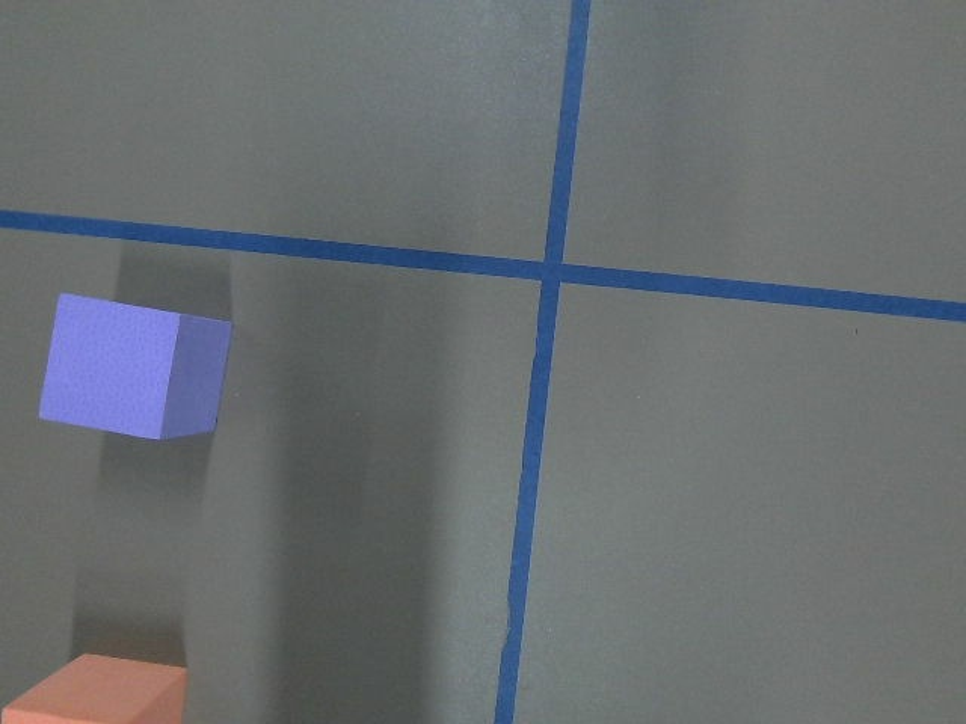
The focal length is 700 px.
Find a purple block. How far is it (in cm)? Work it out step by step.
Position in the image: (132, 370)
Edge pixels: (124, 434), (146, 307)
Span in pixels = √((146 − 124)² + (434 − 307)²) = 129 px
True span ≈ 6.0 cm
Distance = focal length × true span ÷ span in pixels = 700 × 6.0 ÷ 129 = 32.6 cm
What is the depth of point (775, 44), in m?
0.37
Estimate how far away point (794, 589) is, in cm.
37.1
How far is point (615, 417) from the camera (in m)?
0.38
